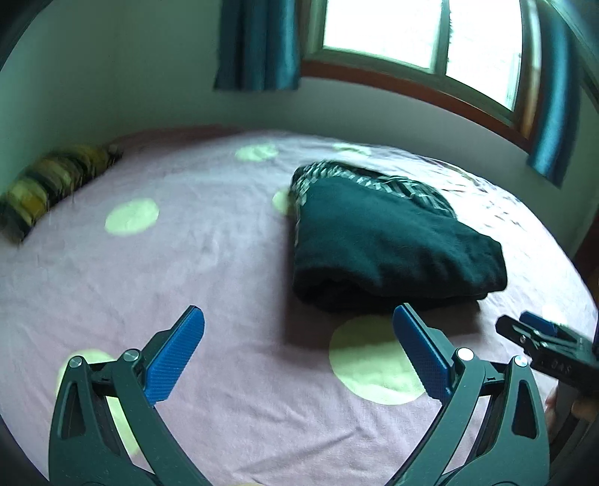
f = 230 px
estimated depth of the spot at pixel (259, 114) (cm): 72
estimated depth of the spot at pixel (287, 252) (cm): 27
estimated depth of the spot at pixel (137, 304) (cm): 18
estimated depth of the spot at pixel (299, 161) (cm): 48
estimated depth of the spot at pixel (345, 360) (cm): 17
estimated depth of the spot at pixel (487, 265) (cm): 19
